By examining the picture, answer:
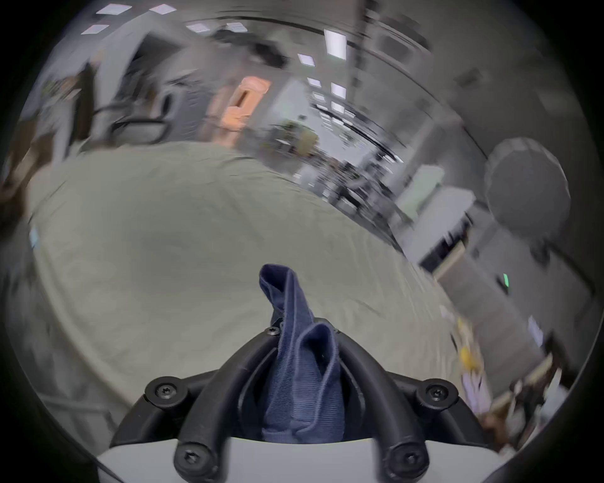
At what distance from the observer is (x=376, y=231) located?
3729mm

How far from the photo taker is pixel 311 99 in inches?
218.14

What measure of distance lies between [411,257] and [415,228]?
0.77 metres

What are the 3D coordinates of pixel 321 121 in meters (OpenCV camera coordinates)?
(0.759, -4.653, 5.894)

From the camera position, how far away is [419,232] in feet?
10.20

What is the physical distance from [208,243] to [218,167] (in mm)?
546

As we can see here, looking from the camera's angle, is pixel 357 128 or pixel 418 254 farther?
pixel 357 128

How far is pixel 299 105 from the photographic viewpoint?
5.67 meters

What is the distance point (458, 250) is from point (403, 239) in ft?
8.86

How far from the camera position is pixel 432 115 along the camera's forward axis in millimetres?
3203

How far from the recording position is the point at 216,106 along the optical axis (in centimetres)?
516.0

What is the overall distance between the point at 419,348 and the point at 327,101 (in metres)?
7.80

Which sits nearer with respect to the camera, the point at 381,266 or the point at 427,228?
the point at 381,266

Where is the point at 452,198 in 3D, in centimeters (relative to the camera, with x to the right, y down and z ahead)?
(273.2, -80.4, 245.6)

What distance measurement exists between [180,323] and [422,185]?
4.64m

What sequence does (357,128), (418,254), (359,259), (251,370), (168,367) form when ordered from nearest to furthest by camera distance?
1. (251,370)
2. (168,367)
3. (359,259)
4. (418,254)
5. (357,128)

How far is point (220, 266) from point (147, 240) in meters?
0.16

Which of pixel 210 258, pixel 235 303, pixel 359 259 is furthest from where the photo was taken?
pixel 359 259

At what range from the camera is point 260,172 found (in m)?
1.00

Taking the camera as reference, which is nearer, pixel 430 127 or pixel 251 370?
pixel 251 370

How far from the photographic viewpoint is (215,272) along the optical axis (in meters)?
0.30

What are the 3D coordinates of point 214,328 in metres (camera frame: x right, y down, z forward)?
(-0.125, 0.124, 0.218)

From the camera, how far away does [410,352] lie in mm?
369
